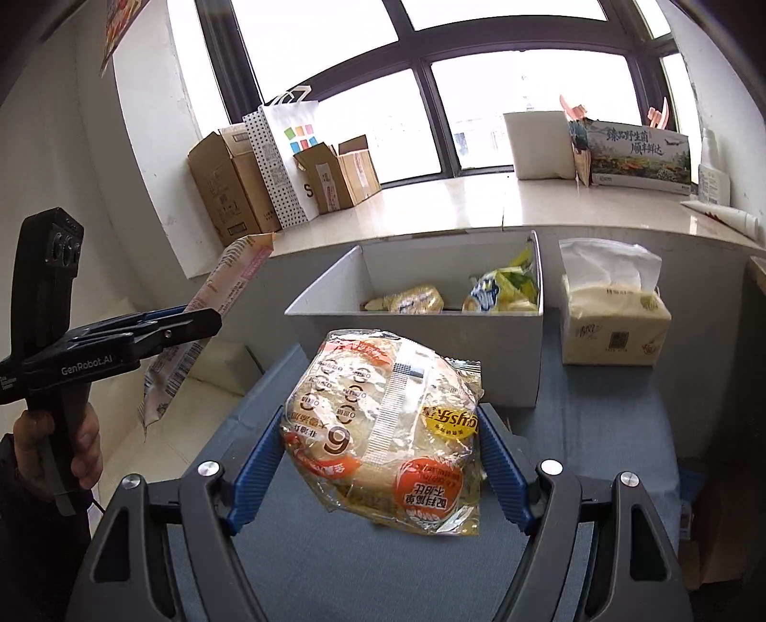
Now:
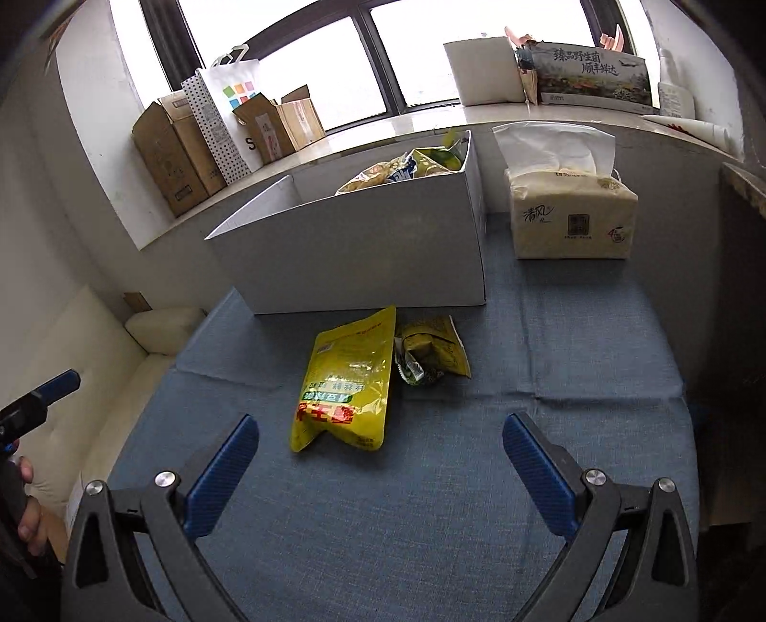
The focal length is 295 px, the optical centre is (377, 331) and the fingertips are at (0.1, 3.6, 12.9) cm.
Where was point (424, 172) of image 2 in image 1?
[506, 300]
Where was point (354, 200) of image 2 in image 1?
[441, 320]
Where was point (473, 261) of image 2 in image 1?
[533, 377]
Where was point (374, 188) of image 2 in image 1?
[465, 315]
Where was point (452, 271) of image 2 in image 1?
[515, 381]
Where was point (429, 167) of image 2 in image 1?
[510, 295]
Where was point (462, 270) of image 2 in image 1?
[523, 383]
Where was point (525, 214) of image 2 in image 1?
[577, 331]
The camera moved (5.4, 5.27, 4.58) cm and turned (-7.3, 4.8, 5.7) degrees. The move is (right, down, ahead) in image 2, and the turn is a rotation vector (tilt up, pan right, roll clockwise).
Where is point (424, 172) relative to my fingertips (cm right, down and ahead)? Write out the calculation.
Match in image 1: (506, 300)
Lens distortion: too large to triangulate
Estimated depth ≈ 20.9 cm
Right of the camera ≈ 3.8 cm
Down from the camera ≈ -12.7 cm
Offset = (right, down, depth) - fingertips = (3.8, -12.7, 20.9) - (0.1, 3.6, 12.9) = (3.7, -16.3, 8.0) cm
Would closing now pinch that exact spot? no
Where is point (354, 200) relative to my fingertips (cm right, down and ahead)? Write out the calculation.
Match in image 1: (441, 320)
Lens distortion: too large to triangulate
Estimated depth ≈ 20.9 cm
Right of the camera ≈ -1.7 cm
Down from the camera ≈ -10.0 cm
Offset = (right, down, depth) - fingertips = (-1.7, -10.0, 20.9) - (0.1, 3.6, 12.9) = (-1.8, -13.6, 8.0) cm
Would closing now pinch that exact spot? no
